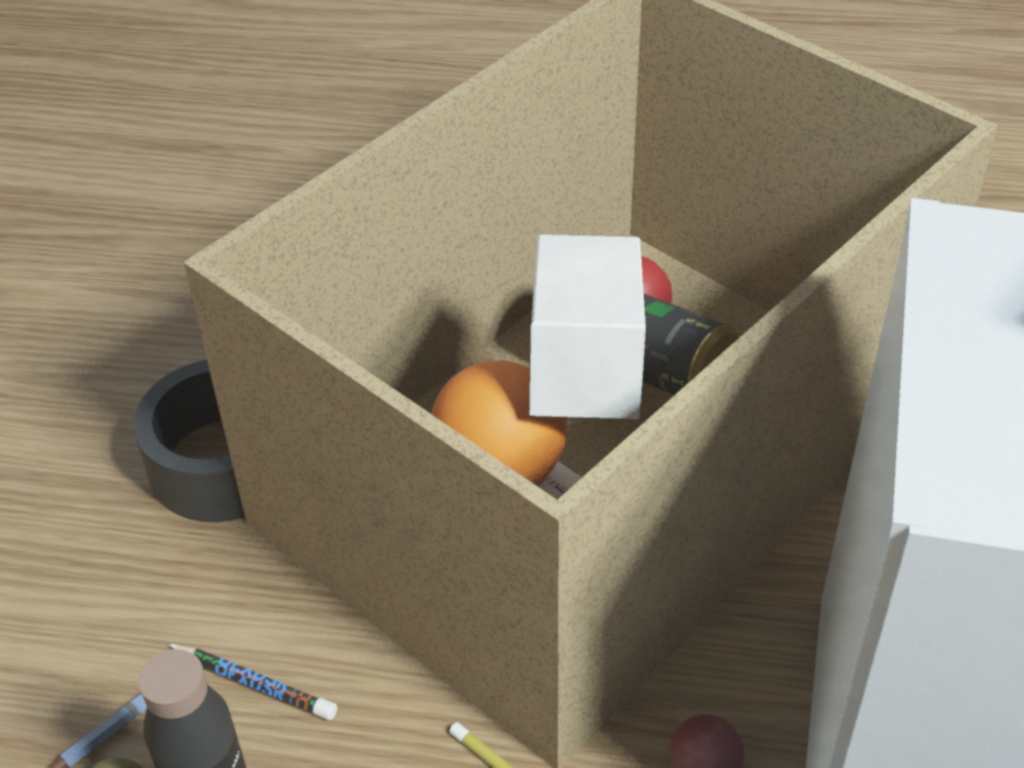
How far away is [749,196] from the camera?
0.998m

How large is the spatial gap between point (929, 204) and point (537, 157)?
0.357 meters

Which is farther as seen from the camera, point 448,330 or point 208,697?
point 448,330

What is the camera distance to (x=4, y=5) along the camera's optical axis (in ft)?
4.446

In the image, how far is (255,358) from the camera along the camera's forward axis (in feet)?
2.547

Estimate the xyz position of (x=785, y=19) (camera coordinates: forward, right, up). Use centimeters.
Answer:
(131.2, 24.4, 32.5)

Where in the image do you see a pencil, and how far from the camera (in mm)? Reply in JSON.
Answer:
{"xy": [263, 683], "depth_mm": 838}

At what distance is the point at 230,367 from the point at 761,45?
0.384 meters

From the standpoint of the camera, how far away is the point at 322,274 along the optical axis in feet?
2.792

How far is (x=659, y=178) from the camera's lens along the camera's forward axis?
1051 millimetres

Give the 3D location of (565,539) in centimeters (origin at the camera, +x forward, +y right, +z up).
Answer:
(66.2, 2.4, -7.0)

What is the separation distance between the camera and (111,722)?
2.699 ft

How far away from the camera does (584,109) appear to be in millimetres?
977

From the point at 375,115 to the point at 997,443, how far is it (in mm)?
771

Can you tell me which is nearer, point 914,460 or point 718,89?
point 914,460

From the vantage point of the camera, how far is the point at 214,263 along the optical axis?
777 mm

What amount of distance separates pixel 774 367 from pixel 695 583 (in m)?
0.143

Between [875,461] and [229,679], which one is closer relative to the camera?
[875,461]
